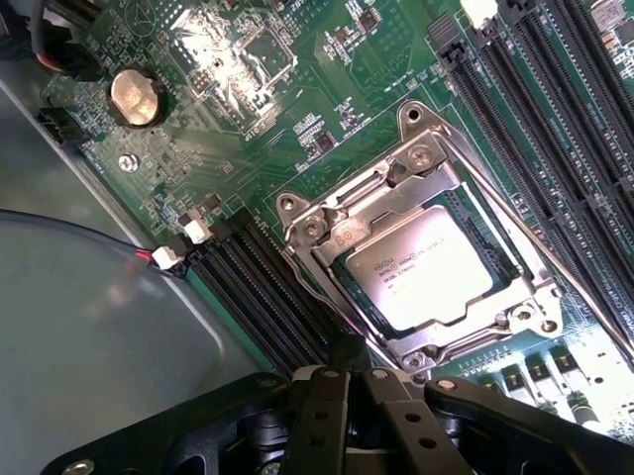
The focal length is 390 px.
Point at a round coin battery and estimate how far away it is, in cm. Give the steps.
Location: (137, 96)
Opposite edges: (118, 73), (154, 118)
Size in the image = sqrt((154 - 118)**2 + (118 - 73)**2) = 58 px
True size ~ 2.1 cm
Depth = focal length * true size / size in the image = 390 * 2.1 / 58 = 14.1 cm
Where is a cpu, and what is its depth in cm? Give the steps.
Location: (431, 272)
Opposite edges: (375, 306), (469, 242)
Size in the image = sqrt((469 - 375)**2 + (306 - 242)**2) = 114 px
True size ~ 4.3 cm
Depth = focal length * true size / size in the image = 390 * 4.3 / 114 = 14.7 cm
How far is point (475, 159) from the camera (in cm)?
13.0
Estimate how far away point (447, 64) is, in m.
0.112
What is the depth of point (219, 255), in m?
0.165
